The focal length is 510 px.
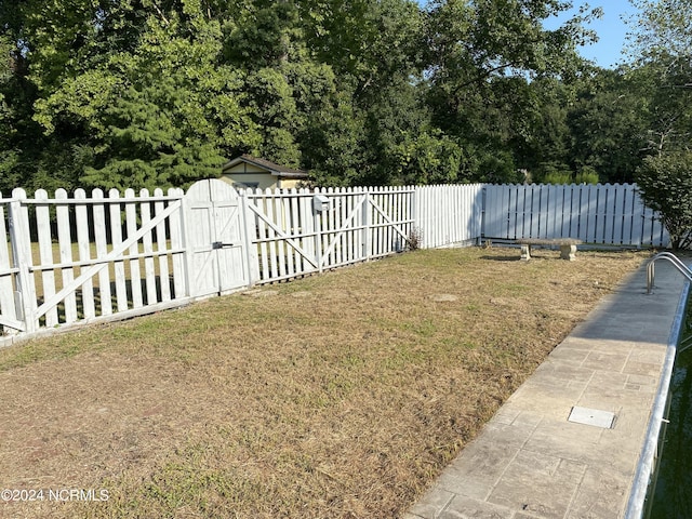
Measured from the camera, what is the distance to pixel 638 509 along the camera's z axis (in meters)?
2.70

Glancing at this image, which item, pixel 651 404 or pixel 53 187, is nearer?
pixel 651 404

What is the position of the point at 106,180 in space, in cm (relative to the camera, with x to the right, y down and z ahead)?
(-902, -299, 1933)

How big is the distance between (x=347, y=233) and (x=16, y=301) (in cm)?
647

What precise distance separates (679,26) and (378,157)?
41.3 feet

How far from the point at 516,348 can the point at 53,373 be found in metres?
4.63

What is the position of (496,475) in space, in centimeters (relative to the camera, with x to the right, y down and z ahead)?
(90, 129, 307)

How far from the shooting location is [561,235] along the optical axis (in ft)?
49.0

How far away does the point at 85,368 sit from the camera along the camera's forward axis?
5.10 metres

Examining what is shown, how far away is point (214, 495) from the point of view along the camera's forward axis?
291 cm

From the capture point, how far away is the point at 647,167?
40.6 ft

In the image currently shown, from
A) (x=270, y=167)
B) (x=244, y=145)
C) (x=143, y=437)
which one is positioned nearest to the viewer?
(x=143, y=437)

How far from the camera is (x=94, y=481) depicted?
308cm

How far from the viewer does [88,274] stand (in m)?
6.46

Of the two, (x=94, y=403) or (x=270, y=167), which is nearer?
(x=94, y=403)

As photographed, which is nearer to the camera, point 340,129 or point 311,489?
point 311,489

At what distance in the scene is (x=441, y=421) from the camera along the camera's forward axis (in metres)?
3.80

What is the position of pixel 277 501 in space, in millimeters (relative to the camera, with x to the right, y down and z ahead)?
(-382, 1345, 2857)

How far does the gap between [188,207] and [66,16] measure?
20.3m

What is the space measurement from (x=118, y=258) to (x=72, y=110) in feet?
54.9

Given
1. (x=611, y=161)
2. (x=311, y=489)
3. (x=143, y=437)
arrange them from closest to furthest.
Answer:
(x=311, y=489), (x=143, y=437), (x=611, y=161)

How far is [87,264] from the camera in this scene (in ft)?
21.4

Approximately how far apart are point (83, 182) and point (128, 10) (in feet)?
30.4
